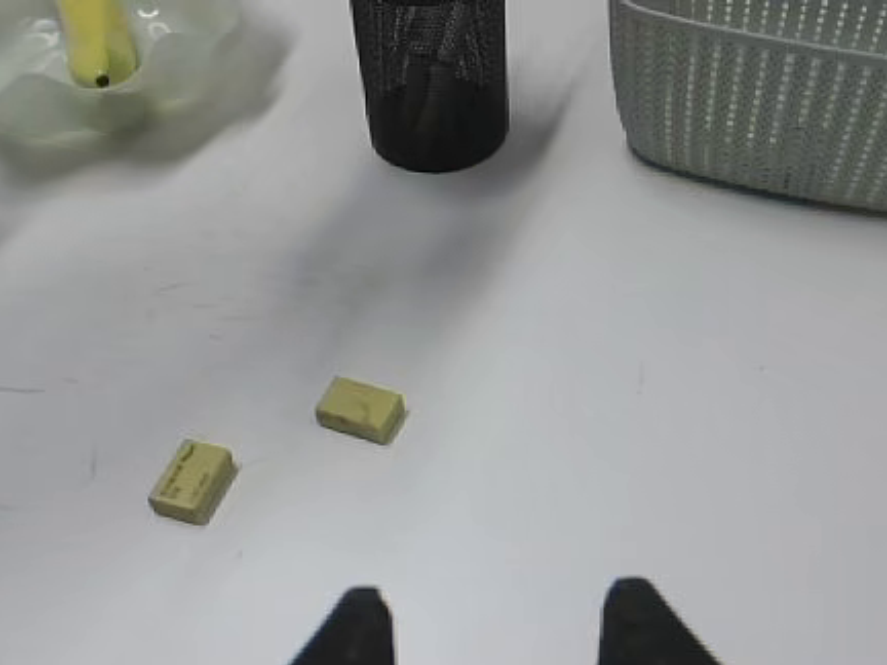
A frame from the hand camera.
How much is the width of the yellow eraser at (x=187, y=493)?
2.3 centimetres

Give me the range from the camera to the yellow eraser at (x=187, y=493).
39.3 centimetres

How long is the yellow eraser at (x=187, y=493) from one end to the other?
3.3 centimetres

